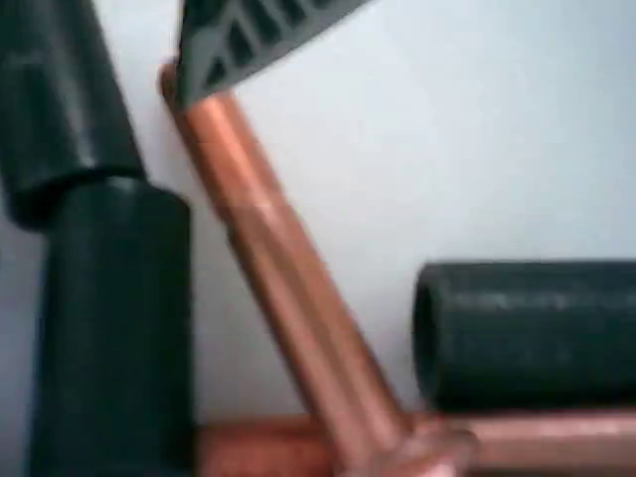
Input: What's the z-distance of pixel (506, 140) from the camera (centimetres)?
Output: 16.0 centimetres
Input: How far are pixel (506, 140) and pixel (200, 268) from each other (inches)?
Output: 4.8 inches
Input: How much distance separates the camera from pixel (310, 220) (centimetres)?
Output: 16.3 centimetres
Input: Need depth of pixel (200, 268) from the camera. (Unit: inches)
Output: 6.6 inches
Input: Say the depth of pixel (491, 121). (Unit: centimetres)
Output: 15.7 centimetres
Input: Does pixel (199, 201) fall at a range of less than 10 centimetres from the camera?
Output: No
